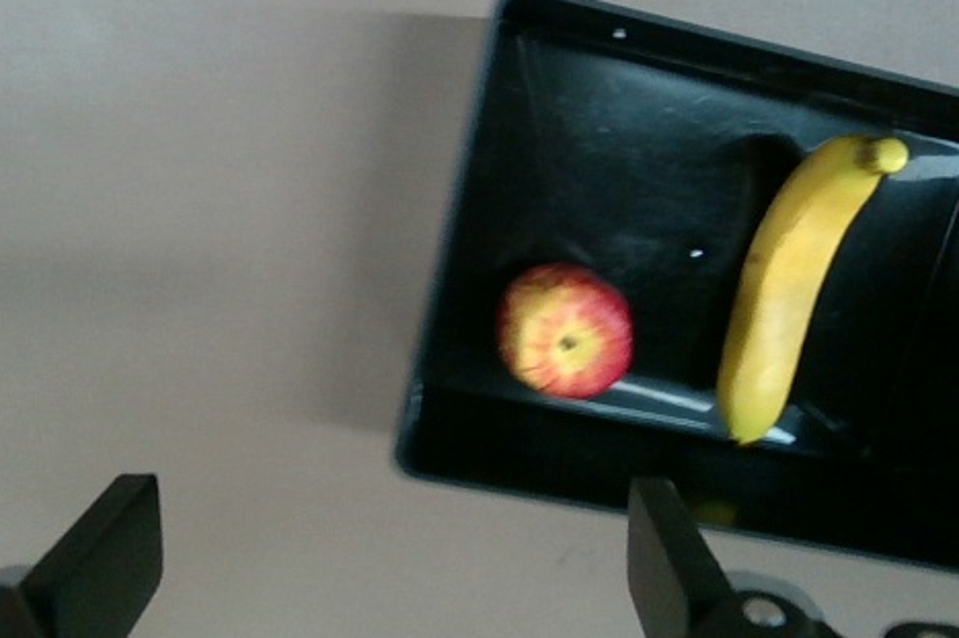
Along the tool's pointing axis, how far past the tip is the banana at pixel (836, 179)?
253 millimetres

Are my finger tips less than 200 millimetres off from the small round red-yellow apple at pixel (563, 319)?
no

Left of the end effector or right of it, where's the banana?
right

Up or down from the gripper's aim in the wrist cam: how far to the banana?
up by 61 millimetres

